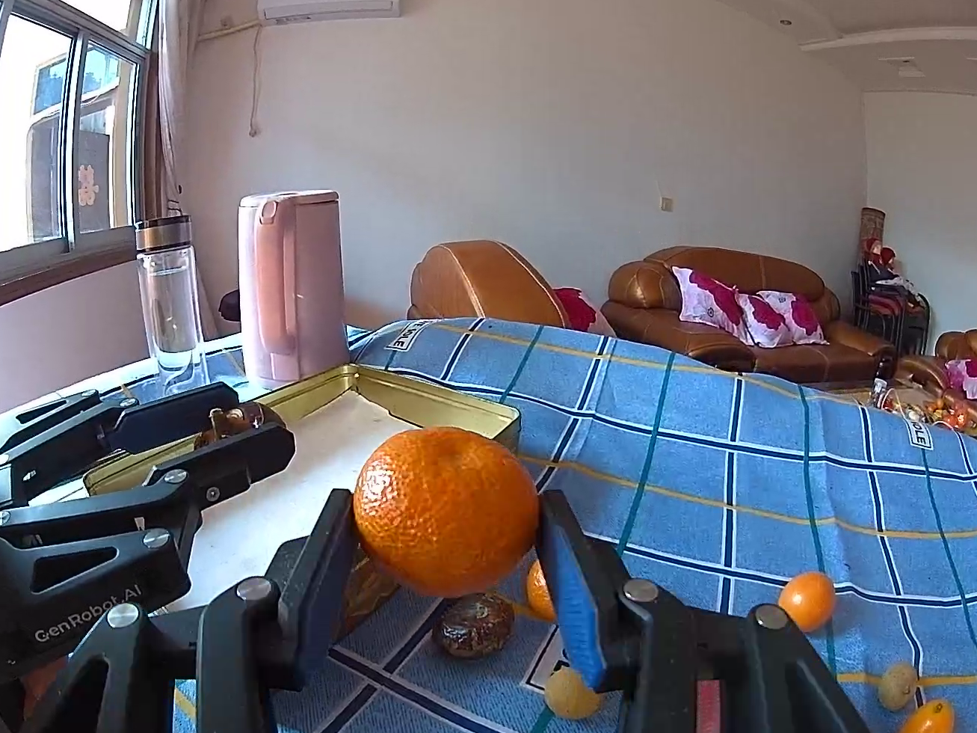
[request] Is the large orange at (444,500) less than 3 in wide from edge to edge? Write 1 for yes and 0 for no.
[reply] 1
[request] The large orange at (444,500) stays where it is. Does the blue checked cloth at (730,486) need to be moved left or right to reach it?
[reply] left
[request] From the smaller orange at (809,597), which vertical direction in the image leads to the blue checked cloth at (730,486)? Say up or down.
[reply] up
